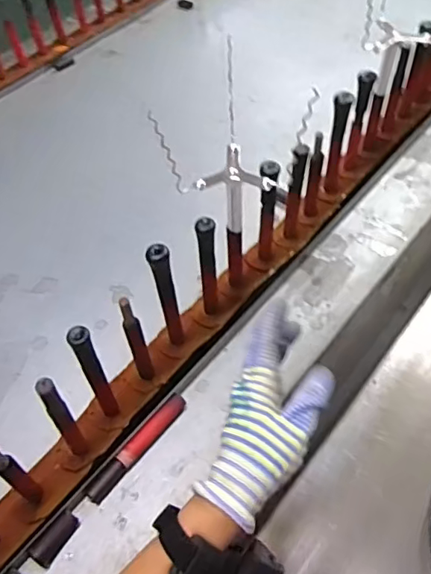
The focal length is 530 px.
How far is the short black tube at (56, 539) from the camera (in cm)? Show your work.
Endpoints: (74, 515), (34, 561)
Real size ≈ 5.6 cm
Size in the image = √((74 - 34)² + (561 - 515)²) = 61 px
Distance = focal length × real size / size in the image = 530 × 5.6 / 61 = 48.7 cm
